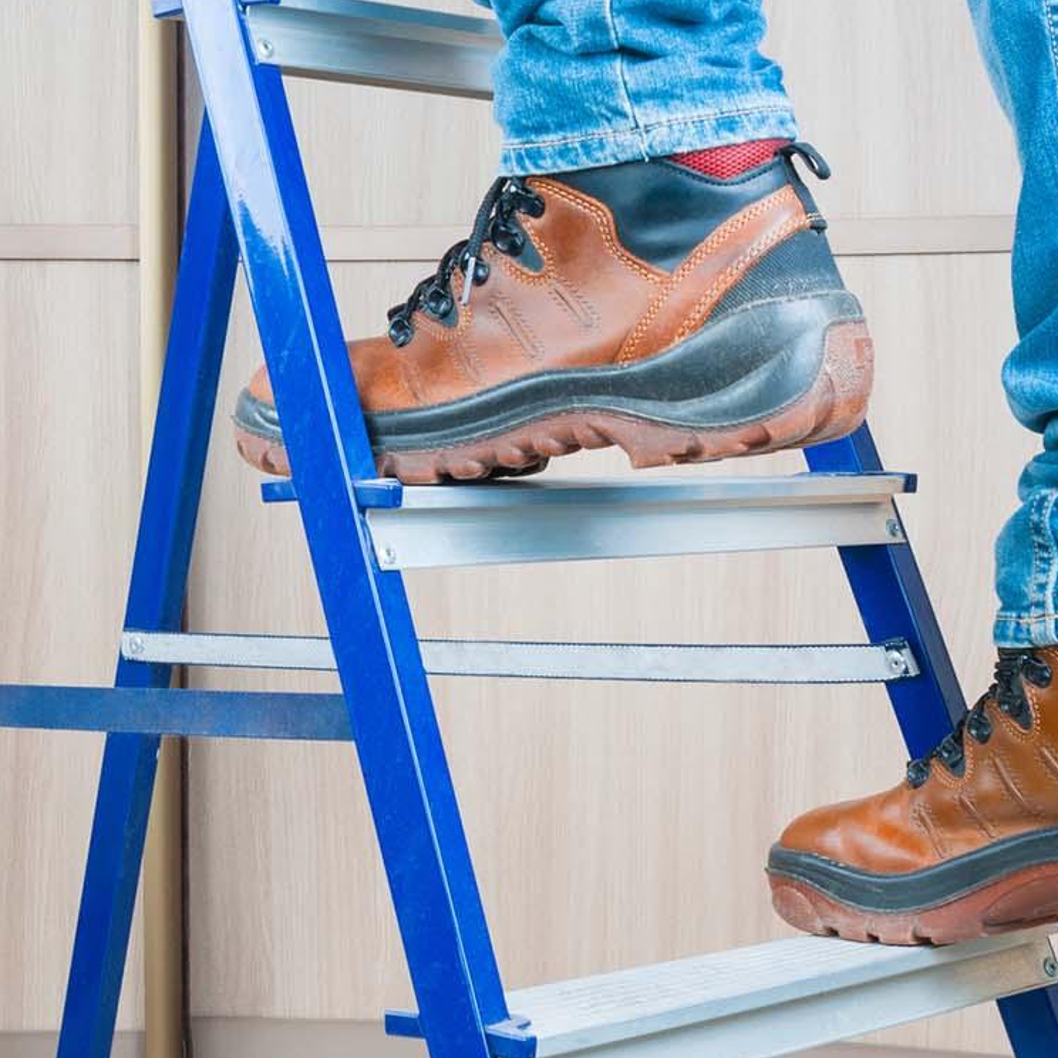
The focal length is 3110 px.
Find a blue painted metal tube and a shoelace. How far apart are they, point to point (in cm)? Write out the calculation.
Blue painted metal tube: at (19, 703), depth ~ 174.8 cm
Shoelace: at (468, 255), depth ~ 150.3 cm
Difference across the image ~ 33.7 cm
Depth difference = 174.8 - 150.3 = 24.5 cm
Total distance = sqrt(difference across the image**2 + depth difference**2) = sqrt(33.7**2 + 24.5**2) = 41.7 cm
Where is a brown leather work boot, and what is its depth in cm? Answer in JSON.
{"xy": [613, 330], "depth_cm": 143.8}
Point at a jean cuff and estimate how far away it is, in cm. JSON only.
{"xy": [650, 140], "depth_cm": 142.6}
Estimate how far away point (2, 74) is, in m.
2.523
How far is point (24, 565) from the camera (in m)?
2.521
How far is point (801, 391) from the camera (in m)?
1.414
